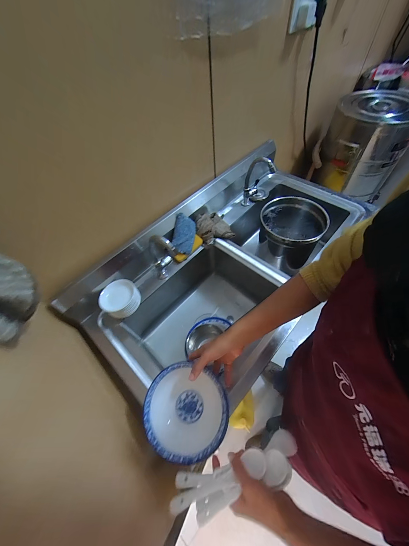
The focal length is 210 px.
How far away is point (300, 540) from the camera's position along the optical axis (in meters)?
0.275

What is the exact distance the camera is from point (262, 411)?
104.7 cm

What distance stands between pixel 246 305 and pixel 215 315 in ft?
0.400

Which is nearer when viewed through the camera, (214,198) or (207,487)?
(207,487)

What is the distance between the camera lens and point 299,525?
28.8 centimetres

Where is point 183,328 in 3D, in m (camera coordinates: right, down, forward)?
(-0.079, 0.206, 0.770)

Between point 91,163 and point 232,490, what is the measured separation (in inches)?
43.85

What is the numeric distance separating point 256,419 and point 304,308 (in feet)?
2.975

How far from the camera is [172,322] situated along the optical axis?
0.769 meters

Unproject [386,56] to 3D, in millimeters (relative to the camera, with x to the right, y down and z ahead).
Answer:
(1101, -1304, 1259)

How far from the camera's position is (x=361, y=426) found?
0.188 metres

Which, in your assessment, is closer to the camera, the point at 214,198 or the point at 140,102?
the point at 140,102

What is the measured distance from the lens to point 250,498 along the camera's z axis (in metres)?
0.318

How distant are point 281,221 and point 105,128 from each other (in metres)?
0.711

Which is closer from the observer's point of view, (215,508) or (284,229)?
(215,508)

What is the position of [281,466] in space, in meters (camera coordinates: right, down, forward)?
(0.128, 0.320, 0.346)

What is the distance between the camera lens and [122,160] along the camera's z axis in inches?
33.35

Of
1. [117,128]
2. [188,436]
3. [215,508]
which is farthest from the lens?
[117,128]

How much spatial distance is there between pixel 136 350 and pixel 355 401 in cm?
53.3

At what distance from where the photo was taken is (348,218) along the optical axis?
29.95 inches

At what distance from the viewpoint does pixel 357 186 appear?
1.125m

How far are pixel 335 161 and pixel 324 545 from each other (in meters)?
1.335

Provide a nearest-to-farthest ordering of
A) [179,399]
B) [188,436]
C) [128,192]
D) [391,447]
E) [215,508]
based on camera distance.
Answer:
[391,447], [215,508], [188,436], [179,399], [128,192]
